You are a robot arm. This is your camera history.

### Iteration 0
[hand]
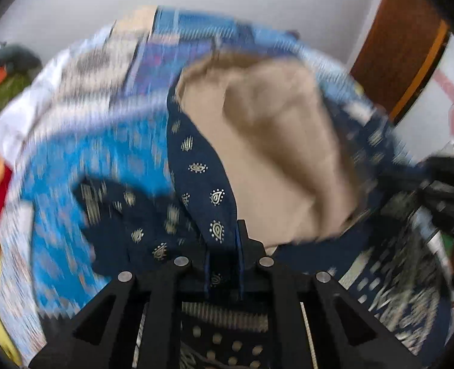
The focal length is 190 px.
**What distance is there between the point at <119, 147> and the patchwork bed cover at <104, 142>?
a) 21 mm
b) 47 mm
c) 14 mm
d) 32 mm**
d

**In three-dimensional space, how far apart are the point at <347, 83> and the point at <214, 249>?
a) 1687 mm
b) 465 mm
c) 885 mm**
b

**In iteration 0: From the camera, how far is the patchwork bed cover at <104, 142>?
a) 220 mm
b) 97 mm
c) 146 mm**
a

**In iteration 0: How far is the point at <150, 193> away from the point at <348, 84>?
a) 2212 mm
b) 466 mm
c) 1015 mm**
b


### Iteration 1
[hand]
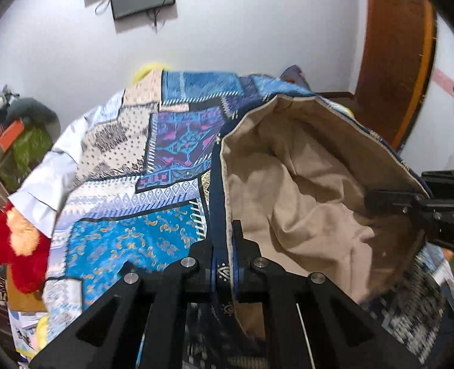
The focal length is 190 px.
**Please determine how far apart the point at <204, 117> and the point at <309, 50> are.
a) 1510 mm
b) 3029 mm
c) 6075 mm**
a

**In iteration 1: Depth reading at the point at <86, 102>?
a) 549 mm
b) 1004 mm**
b

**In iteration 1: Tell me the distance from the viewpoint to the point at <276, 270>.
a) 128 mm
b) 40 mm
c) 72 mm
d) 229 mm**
c

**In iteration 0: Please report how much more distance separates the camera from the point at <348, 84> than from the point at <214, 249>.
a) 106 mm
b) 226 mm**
b

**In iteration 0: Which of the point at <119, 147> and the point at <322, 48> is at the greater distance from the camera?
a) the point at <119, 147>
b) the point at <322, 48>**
b

